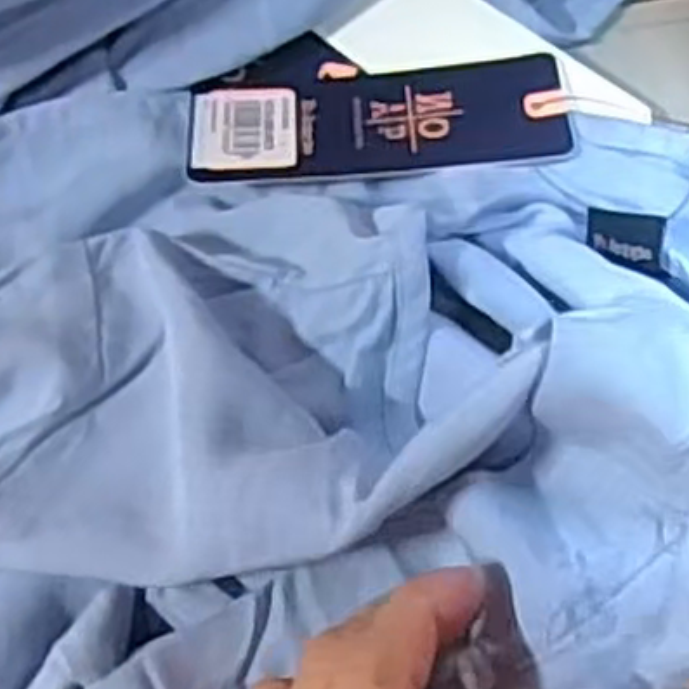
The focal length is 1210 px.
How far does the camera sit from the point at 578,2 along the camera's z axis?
408 millimetres

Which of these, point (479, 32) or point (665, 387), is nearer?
point (665, 387)

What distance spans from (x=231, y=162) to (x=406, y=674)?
181mm

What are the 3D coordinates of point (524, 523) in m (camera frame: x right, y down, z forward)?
(0.042, 0.041, 0.282)

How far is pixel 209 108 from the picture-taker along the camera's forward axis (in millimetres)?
387

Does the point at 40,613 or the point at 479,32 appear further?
the point at 479,32

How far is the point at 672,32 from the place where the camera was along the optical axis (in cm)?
40.4

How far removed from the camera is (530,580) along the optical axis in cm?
27.6

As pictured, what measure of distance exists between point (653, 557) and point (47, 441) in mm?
153

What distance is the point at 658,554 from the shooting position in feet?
0.907

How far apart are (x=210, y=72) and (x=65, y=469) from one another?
0.472 feet

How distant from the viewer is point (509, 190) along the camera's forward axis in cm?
36.0

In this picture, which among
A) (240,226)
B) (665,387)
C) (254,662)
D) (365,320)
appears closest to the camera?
(665,387)

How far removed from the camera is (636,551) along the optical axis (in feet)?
0.914

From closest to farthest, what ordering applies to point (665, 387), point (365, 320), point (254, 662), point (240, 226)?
point (665, 387)
point (254, 662)
point (365, 320)
point (240, 226)

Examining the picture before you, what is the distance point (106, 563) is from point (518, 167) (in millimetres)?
170

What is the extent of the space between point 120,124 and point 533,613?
0.201 meters

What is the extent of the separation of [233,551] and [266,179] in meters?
0.143

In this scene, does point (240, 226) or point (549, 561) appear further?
point (240, 226)

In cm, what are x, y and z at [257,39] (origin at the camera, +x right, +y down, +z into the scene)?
(-2.8, -10.0, 38.9)

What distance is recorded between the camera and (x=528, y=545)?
0.916 feet

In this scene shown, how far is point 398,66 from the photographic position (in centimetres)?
39.7

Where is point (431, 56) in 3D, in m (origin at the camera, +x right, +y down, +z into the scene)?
(0.029, -0.096, 0.395)
